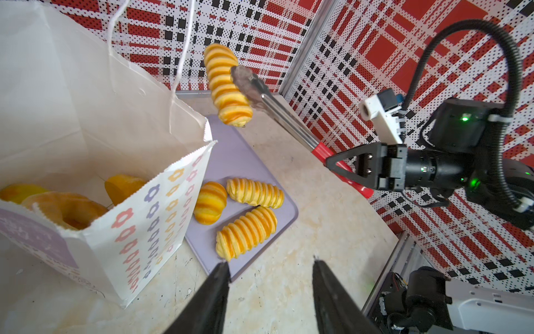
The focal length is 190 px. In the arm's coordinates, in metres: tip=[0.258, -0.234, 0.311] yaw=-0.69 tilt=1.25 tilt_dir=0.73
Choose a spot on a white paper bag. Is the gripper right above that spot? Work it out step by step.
White paper bag: pixel (86, 122)
Going straight down, the gripper lands at: (191, 327)
Offset right in the image ≈ -0.215 m
Offset up in the image ≈ 0.200 m
Image right, in the arm's axes = (cos(yaw), sin(yaw)) = (cos(-0.69), sin(-0.69)) = (0.771, -0.637)
Image up, in the arm's axes = (-sin(yaw), cos(yaw)) = (0.637, 0.771)
Move = offset right × image right + offset up × image up = -0.215 × (0.771, -0.637) + 0.200 × (0.637, 0.771) = (-0.038, 0.291) m
New position = tip + move = (0.258, -0.234) + (-0.038, 0.291) = (0.220, 0.057) m
Length of the move = √((-0.038)² + 0.291²) = 0.293 m
Lined up (within 0.02 m)? 0.293 ≥ 0.02, so no
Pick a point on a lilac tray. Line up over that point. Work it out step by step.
Lilac tray: pixel (234, 161)
Going straight down, the gripper lands at: (191, 327)
Offset right in the image ≈ 0.025 m
Offset up in the image ≈ 0.331 m
Image right, in the arm's axes = (cos(yaw), sin(yaw)) = (cos(-0.69), sin(-0.69)) = (0.771, -0.637)
Image up, in the arm's axes = (-sin(yaw), cos(yaw)) = (0.637, 0.771)
Move = offset right × image right + offset up × image up = 0.025 × (0.771, -0.637) + 0.331 × (0.637, 0.771) = (0.230, 0.239) m
New position = tip + move = (0.258, -0.234) + (0.230, 0.239) = (0.488, 0.005) m
Length of the move = √(0.230² + 0.239²) = 0.332 m
Lined up before moving (within 0.02 m)? 0.332 ≥ 0.02, so no
